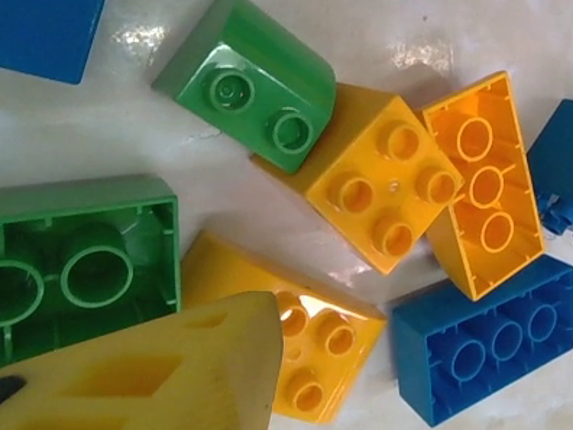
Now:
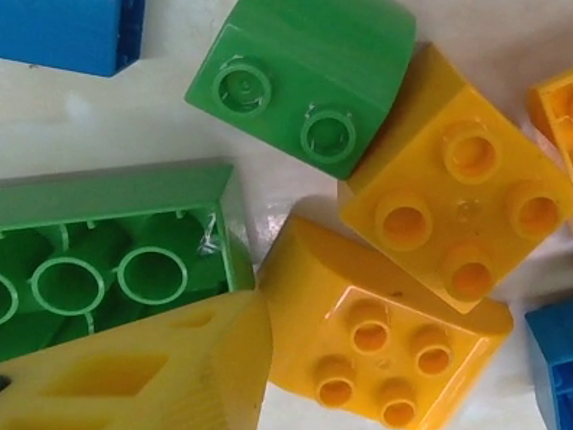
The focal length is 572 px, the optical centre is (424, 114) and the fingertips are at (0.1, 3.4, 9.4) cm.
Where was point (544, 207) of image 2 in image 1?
[446, 182]
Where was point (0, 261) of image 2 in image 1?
out of view
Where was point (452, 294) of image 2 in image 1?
[384, 252]
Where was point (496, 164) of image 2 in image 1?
[417, 150]
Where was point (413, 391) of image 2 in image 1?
[318, 378]
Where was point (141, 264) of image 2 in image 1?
[86, 265]
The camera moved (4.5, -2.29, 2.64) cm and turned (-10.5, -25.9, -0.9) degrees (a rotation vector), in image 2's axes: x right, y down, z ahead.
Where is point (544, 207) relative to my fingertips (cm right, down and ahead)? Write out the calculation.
Match in image 1: (446, 182)
Lens distortion: small
Without the rotation = (446, 182) rotated by (10.5, 25.9, 0.9) degrees = (729, 80)
Shift in x = 729 - 544 = 185 px
Pixels from centre = 729 - 424 = 305 px
Depth = (focal length × move right - pixels from centre × move ahead) / shift = (572 × 4.5 - 305 × 2.64) / 185 = (2574 - 805.2) / 185 = 1768.8 / 185 = 9.6 cm
Right of the camera = (x - centre x) × depth / focal length = (544 - 424) × 9.6 / 572 = 2.0 cm
Down from the camera = (y - centre y) × depth / focal length = (207 - 114) × 9.6 / 572 = 1.6 cm
From the fingertips = (right, down, depth) - fingertips = (2.0, 1.6, 9.6) - (0.1, 3.4, 9.4) = (1.9, -1.8, 0.2) cm
Would closing now pinch that exact spot? maybe
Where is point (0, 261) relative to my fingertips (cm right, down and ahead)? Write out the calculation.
Match in image 1: out of view, so can't triangulate
Depth by eye ≈ 10.7 cm
Right of the camera ≈ -8.1 cm
Down from the camera ≈ 2.8 cm
From the fingertips = (right, down, depth) - fingertips = (-8.1, 2.8, 10.7) - (0.1, 3.4, 9.4) = (-8.2, -0.6, 1.3) cm
Would closing now pinch that exact spot? no
